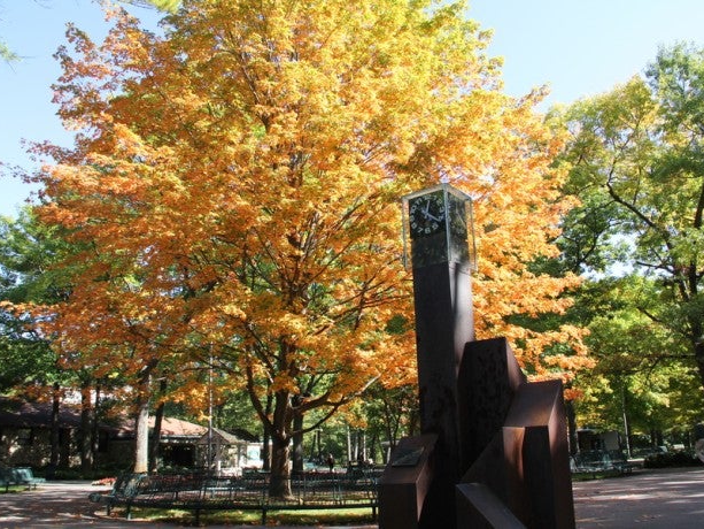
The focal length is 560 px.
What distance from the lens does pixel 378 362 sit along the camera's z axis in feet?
35.0

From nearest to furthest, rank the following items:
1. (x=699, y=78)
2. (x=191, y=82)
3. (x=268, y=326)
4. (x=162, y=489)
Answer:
1. (x=268, y=326)
2. (x=191, y=82)
3. (x=162, y=489)
4. (x=699, y=78)

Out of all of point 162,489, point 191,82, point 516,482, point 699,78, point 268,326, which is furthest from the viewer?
point 699,78

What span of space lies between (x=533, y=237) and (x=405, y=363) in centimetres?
350

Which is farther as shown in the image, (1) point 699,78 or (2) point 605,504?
(1) point 699,78

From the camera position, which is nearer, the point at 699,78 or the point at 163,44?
the point at 163,44

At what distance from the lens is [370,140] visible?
10838mm

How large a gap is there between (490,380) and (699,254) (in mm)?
18882

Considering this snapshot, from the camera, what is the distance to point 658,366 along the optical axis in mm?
28988

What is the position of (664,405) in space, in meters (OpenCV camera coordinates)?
(23.68, 10.66, 42.75)

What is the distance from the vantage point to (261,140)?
1076 centimetres

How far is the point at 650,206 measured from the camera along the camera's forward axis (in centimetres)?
2601

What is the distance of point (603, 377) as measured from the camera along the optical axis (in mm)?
25058

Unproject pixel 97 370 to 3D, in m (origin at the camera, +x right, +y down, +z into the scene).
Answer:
(-5.89, 2.45, 12.95)

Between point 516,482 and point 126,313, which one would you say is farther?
point 126,313

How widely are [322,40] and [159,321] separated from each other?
21.9 ft

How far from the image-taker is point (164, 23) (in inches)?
524

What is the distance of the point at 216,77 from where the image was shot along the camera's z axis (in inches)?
459

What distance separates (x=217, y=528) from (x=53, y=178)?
8182mm

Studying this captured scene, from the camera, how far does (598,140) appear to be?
25.5 m

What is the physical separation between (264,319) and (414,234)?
371 cm

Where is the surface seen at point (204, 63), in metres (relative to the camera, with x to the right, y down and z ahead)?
(-2.98, -4.07, 11.39)

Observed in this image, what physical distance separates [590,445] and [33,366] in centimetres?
5190
